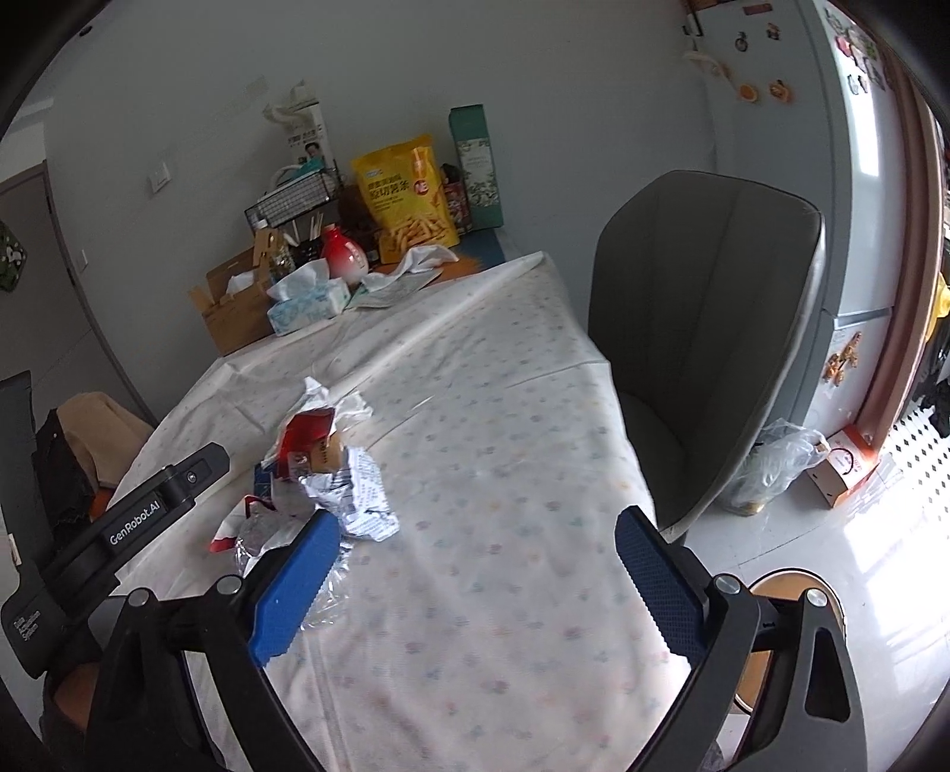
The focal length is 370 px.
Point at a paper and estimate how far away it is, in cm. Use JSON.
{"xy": [407, 285], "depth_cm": 63.6}
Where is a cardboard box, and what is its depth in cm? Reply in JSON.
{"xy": [236, 320], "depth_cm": 60.6}
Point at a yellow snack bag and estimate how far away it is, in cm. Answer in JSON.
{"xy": [401, 180], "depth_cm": 69.0}
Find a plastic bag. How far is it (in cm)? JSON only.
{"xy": [787, 449], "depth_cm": 69.6}
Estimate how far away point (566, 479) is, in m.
0.246
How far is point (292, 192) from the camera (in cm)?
74.2
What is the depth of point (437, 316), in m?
0.457
